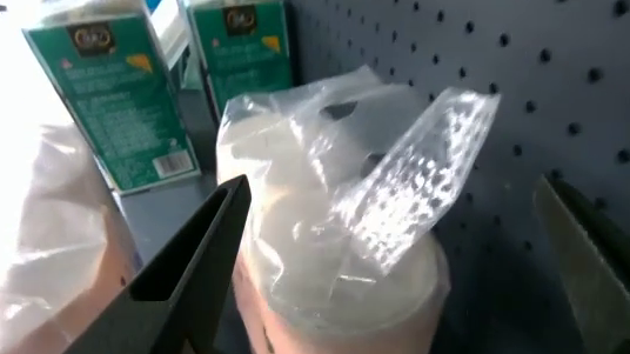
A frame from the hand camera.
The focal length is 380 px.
1. From the image, estimate how long the green pack seen at 105,66 really is.
[A] 0.363 m
[B] 0.644 m
[C] 0.205 m
C
2. Please work out how wide the green pack seen at 105,66 is.
[A] 0.104 m
[B] 0.060 m
[C] 0.179 m
A
3. What distance is the green pack seen at 105,66 from the camera at?
[A] 0.384 m
[B] 0.580 m
A
